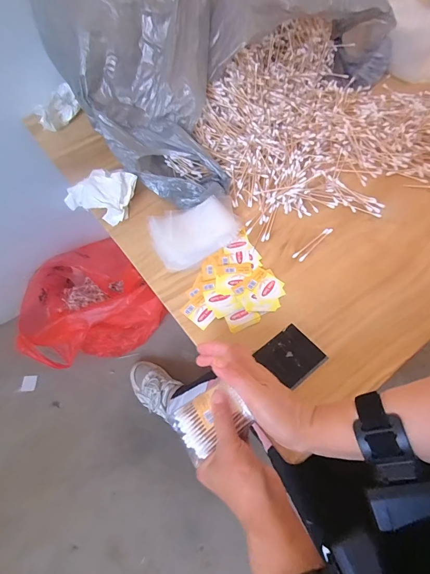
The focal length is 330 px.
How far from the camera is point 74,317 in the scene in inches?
33.26

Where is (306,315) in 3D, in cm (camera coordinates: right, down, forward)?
(11.8, 3.7, 41.9)

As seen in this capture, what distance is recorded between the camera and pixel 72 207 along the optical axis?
53.0cm

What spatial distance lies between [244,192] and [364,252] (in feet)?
0.661

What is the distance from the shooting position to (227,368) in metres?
0.303

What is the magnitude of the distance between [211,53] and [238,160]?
17.7 centimetres

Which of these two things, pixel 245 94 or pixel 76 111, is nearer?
pixel 245 94

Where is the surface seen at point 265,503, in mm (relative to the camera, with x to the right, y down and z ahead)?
(43, 183, 277)

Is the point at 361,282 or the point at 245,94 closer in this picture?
the point at 361,282

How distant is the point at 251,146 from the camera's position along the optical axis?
1.752 feet

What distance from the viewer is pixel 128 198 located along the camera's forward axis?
0.510 metres

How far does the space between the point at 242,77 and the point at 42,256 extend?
0.823 metres

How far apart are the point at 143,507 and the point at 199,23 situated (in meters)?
0.988

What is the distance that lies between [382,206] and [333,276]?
14.9cm

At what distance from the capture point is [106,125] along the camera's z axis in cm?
48.9

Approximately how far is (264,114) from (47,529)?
101.1cm

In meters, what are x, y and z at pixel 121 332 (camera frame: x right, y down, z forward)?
(-0.272, 0.130, 0.948)

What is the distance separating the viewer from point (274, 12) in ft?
1.758

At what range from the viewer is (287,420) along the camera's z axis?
0.282 meters

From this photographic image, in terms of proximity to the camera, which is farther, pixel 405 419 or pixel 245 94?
pixel 245 94

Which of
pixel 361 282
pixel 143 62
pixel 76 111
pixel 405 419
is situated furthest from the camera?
pixel 76 111

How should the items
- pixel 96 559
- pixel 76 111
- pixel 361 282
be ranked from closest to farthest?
pixel 361 282, pixel 76 111, pixel 96 559

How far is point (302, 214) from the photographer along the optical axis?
0.494 metres
